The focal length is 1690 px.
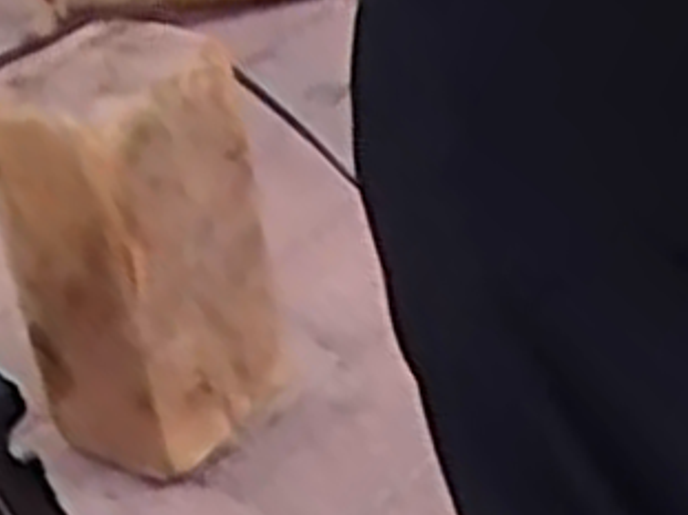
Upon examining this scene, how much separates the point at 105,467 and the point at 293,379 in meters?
0.116

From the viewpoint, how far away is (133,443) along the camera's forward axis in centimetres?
85.8

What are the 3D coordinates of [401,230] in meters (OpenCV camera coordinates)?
(0.011, -0.005, 0.312)

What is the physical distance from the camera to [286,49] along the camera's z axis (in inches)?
46.75

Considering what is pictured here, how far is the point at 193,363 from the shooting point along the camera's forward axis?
0.856 metres

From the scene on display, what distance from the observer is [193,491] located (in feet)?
2.850

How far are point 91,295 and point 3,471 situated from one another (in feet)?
0.650

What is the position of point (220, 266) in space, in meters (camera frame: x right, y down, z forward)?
(-0.062, 0.004, 0.857)

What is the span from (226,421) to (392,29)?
0.604m

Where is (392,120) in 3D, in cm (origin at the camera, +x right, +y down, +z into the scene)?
(0.9, -2.5, 30.7)

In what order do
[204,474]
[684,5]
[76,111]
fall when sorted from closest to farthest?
[684,5] → [76,111] → [204,474]

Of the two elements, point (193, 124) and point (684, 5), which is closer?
point (684, 5)

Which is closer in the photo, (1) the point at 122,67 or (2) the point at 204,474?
(1) the point at 122,67

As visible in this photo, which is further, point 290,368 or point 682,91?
point 290,368

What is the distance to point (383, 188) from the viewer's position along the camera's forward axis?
0.310 m

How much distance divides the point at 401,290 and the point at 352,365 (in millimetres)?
602

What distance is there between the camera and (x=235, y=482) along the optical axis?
35.05 inches

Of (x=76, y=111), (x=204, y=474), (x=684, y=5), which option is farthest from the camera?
(x=204, y=474)

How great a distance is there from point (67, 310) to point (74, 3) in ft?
1.657

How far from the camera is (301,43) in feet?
3.942

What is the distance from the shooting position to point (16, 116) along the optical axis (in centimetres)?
78.0

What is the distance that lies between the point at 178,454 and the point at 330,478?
7.8 cm

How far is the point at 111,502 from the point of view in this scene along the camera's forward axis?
861 millimetres
